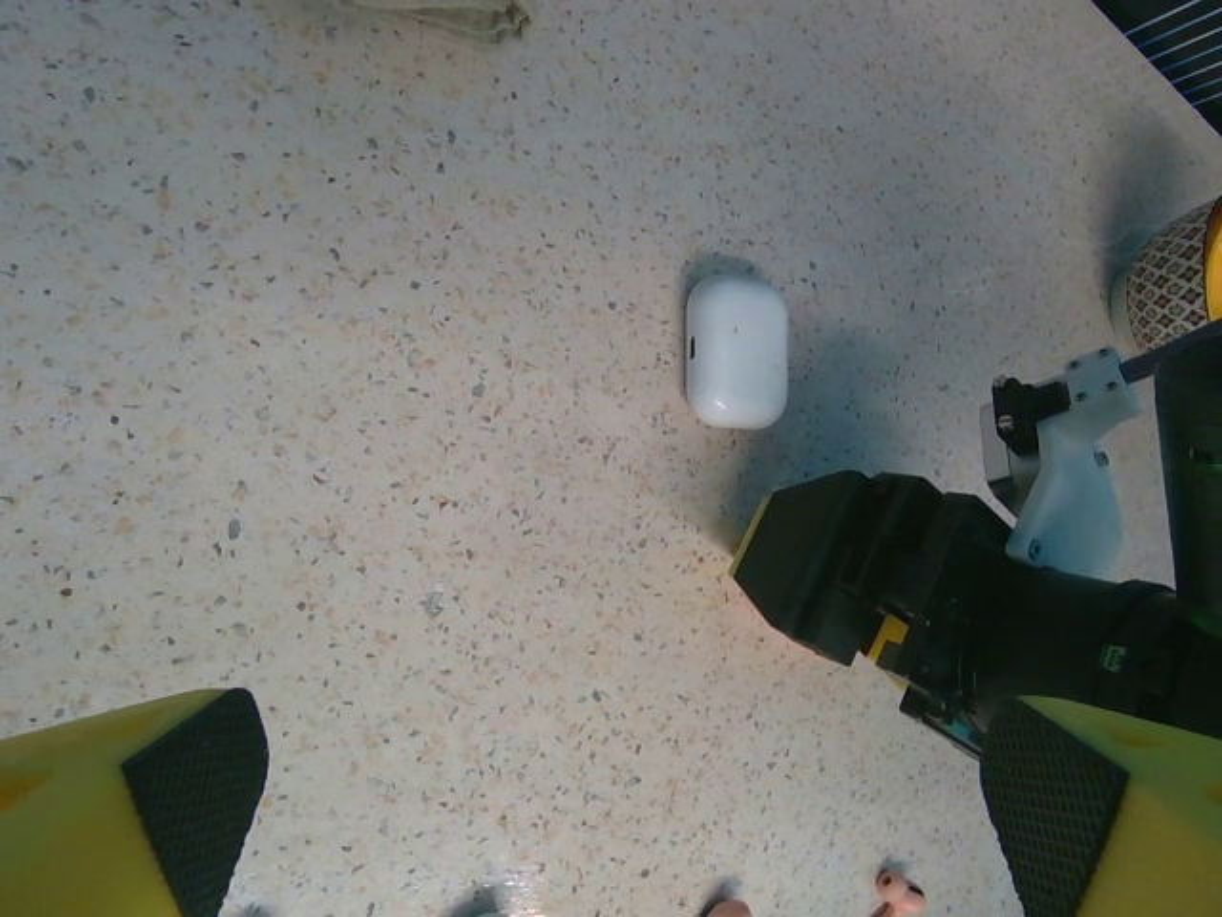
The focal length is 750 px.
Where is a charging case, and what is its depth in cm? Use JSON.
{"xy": [736, 314], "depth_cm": 28.2}
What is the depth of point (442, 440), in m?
0.242
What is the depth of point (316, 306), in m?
0.222
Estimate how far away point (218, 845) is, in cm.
8.8
